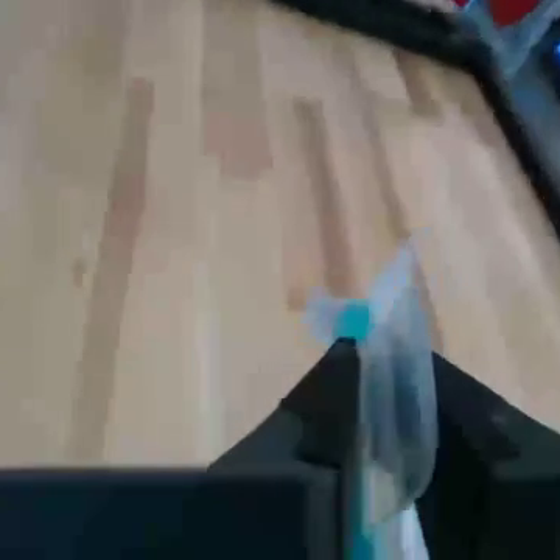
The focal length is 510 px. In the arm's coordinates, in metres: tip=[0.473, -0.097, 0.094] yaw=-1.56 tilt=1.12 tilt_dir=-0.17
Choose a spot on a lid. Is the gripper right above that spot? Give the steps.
Lid: pixel (389, 388)
Where the gripper would land: (281, 487)
Error right in the picture ≈ -0.007 m (measured in the arm's xy plane; from this camera angle, the point appears right of the landing spot)
Error up in the picture ≈ -0.015 m (measured in the arm's xy plane; from this camera angle, the point appears above the landing spot)
Picture right, in the arm's axes = (cos(yaw), sin(yaw)) = (cos(-1.56), sin(-1.56)) = (0.011, -1.000)
Picture up, in the arm's axes = (-sin(yaw), cos(yaw)) = (1.000, 0.011)
Move = error right × picture right + error up × picture up = -0.007 × (0.011, -1.000) + (-0.015) × (1.000, 0.011) = (-0.015, 0.007) m
New position = tip + move = (0.473, -0.097) + (-0.015, 0.007) = (0.458, -0.090) m
Length of the move = √((-0.015)² + 0.007²) = 0.017 m
Lined up (within 0.02 m)? 0.017 < 0.02, so yes
